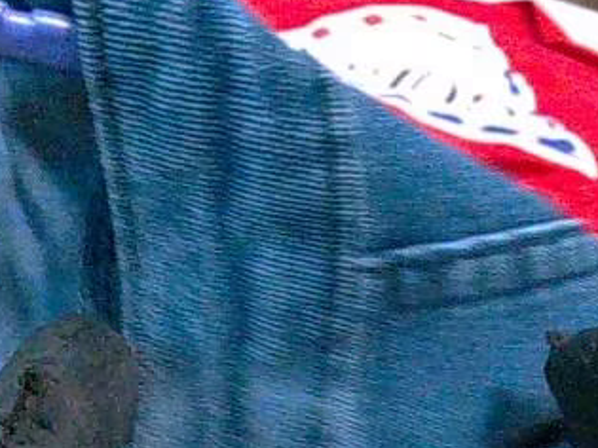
Compared with point (388, 371), is point (581, 48) closer to the camera? True or false?
Answer: False
What distance is point (361, 57) from the camera at in cm? Just the number.
Answer: 52.1
Quick one: point (29, 274) or point (378, 283), which is farther out from the camera?
Answer: point (29, 274)
Point (429, 209) or point (528, 12), farther from camera?
Answer: point (528, 12)
